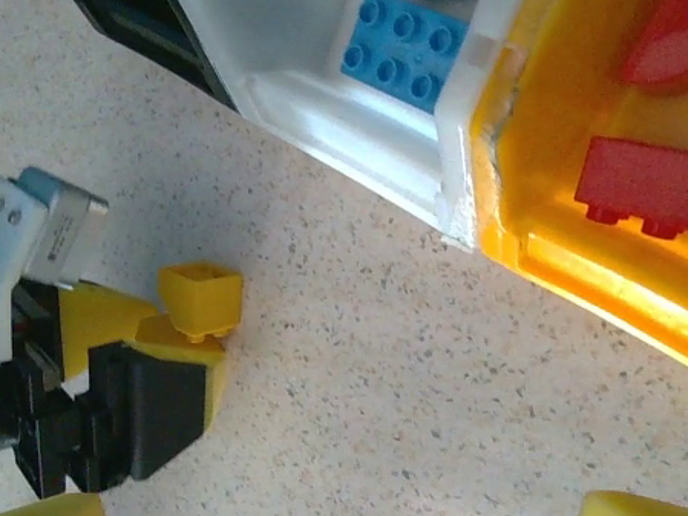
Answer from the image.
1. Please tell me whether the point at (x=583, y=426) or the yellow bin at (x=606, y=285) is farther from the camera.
the point at (x=583, y=426)
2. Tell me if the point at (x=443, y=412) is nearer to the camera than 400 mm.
yes
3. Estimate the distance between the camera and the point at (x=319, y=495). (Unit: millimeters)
296 mm
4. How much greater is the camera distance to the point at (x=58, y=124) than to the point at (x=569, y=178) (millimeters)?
228 mm
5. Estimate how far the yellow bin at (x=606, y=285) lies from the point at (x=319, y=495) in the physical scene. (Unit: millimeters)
191 mm
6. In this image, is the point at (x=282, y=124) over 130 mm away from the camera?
yes
